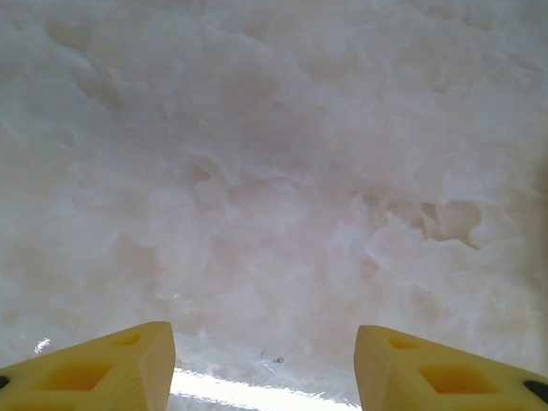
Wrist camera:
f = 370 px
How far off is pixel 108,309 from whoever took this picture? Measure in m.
About 0.185 m from the camera.
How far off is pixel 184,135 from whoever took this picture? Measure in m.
About 0.190 m from the camera.
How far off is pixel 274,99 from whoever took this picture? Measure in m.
About 0.198 m from the camera.
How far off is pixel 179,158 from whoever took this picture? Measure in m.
About 0.190 m from the camera.
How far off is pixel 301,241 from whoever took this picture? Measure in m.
About 0.203 m from the camera.
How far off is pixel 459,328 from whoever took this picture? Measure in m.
About 0.224 m from the camera.
